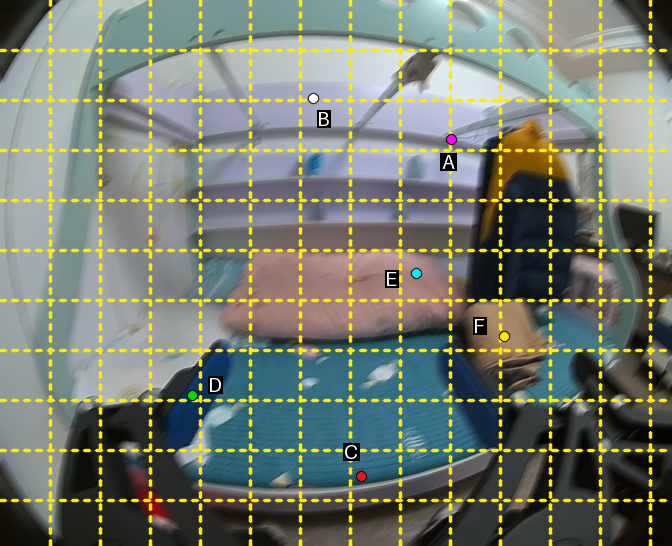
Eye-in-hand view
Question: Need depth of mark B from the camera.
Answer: 49.3 in

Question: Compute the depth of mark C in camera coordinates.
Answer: 16.7 in

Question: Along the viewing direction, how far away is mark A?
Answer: 55.0 in

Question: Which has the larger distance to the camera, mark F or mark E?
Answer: mark E

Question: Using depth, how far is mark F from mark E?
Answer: 18.1 in

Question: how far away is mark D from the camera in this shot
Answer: 3.0 in

